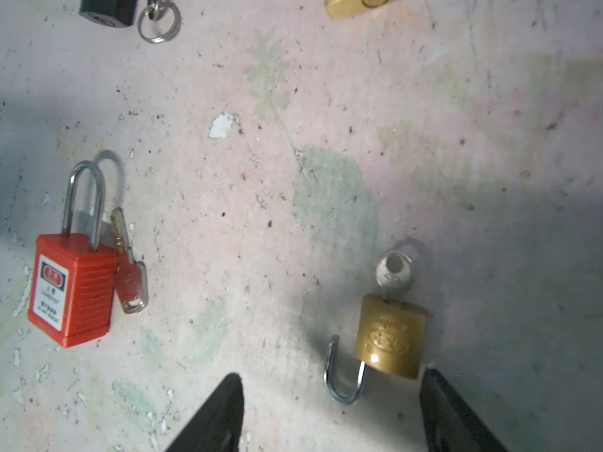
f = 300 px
**If I add a logo on one half, which half makes it overlap the small brass padlock at (392, 336), left or right?**
right

**Pulling the small brass padlock at (392, 336) toward the side edge of the photo it's farthest from: right or left?**
left

